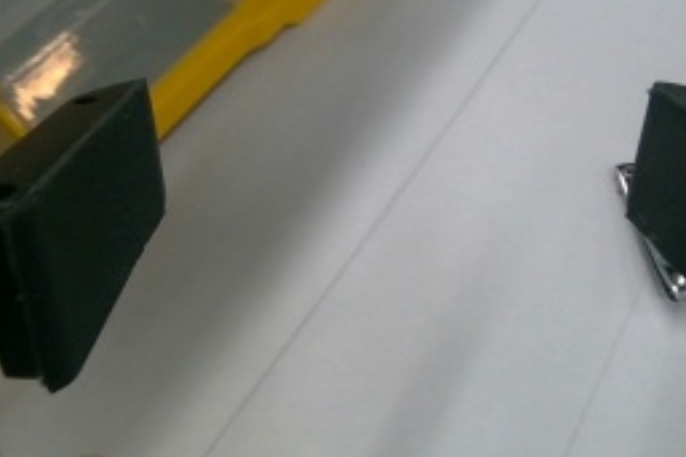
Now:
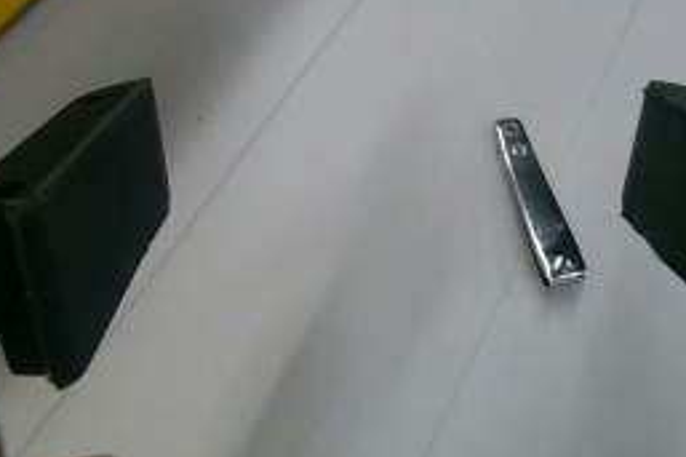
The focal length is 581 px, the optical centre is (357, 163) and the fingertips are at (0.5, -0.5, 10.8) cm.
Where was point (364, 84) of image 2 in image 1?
[498, 136]
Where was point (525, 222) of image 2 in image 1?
[648, 247]
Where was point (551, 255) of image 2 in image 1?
[675, 273]
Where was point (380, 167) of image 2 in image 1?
[516, 202]
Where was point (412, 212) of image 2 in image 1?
[546, 239]
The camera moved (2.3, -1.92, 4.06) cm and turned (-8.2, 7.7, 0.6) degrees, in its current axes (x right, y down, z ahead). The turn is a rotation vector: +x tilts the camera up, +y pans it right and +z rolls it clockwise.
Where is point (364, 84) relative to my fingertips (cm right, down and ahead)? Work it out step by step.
Same point in image 1: (498, 136)
Lens distortion: small
Corrected for the turn = (498, 136) rotated by (8.2, -7.7, -0.6) degrees = (418, 52)
Disparity in x = 418 - 364 = 54 px
Pixels from centre = 418 - 357 = 61 px
Depth = (focal length * move right - pixels from centre * move ahead) / disparity = (581 * 2.3 - 61 * 4.06) / 54 = (1336.3 - 247.66) / 54 = 1088.64 / 54 = 20.2 cm
Right of the camera = (x - centre x) * depth / focal length = (364 - 357) * 20.2 / 581 = 0.2 cm
Down from the camera = (y - centre y) * depth / focal length = (84 - 163) * 20.2 / 581 = -2.7 cm
Offset = (right, down, depth) - fingertips = (0.2, -2.7, 20.2) - (0.5, -0.5, 10.8) = (-0.3, -2.2, 9.4) cm
Between the fingers? no
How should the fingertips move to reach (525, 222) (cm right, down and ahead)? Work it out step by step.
Same point in image 1: (648, 247)
Lens distortion: small
Corrected for the turn = (648, 247) rotated by (8.2, -7.7, -0.6) degrees = (554, 158)
Disparity in y = 158 - 222 = -64 px
Pixels from centre = 158 - 163 = -5 px
Depth = (focal length * move down - pixels from centre * move ahead) / disparity = (581 * (-1.92) - (-5) * 4.06) / (-64) = (-1115.52 - (-20.3)) / (-64) = -1095.22 / (-64) = 17.1 cm
Right of the camera = (x - centre x) * depth / focal length = (525 - 357) * 17.1 / 581 = 4.9 cm
Down from the camera = (y - centre y) * depth / focal length = (222 - 163) * 17.1 / 581 = 1.7 cm
Offset = (right, down, depth) - fingertips = (4.9, 1.7, 17.1) - (0.5, -0.5, 10.8) = (4.4, 2.2, 6.3) cm
Between the fingers? no
